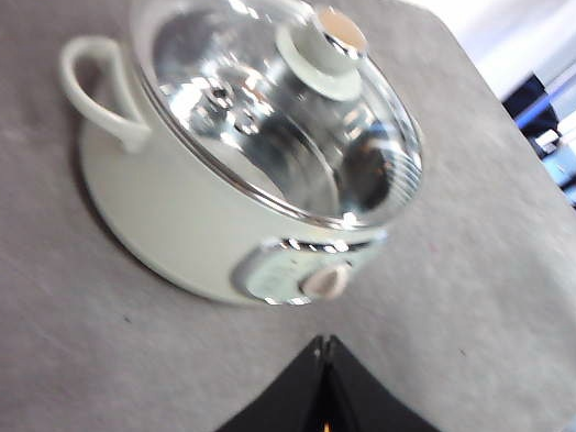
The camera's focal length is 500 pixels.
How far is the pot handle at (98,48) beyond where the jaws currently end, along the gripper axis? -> 224 millimeters
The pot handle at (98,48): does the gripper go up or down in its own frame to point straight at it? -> up
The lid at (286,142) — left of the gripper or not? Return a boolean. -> true
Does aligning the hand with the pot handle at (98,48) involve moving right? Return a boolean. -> false
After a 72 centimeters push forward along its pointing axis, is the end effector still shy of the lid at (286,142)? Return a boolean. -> false
